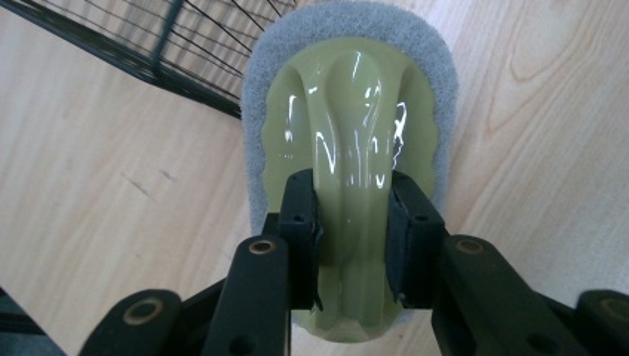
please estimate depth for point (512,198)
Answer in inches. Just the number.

6.2

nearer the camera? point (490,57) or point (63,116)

point (490,57)

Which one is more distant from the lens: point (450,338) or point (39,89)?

point (39,89)

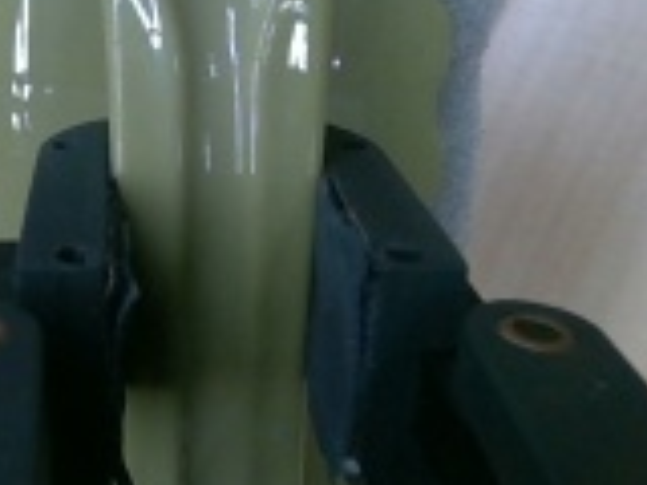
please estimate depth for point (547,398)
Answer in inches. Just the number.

2.8

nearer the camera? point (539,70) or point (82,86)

point (82,86)

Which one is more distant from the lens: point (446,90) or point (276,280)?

point (446,90)

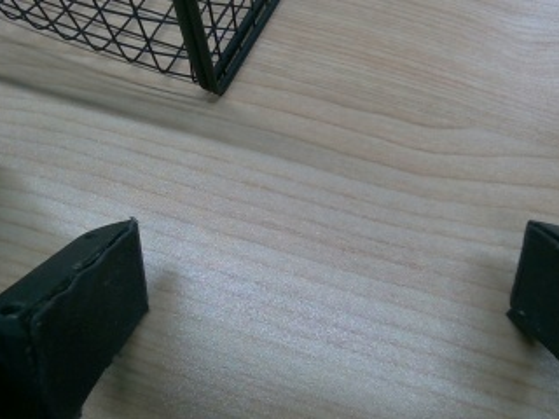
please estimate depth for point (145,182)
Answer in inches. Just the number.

4.5

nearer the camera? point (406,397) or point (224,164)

point (406,397)

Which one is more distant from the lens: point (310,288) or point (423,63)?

point (423,63)

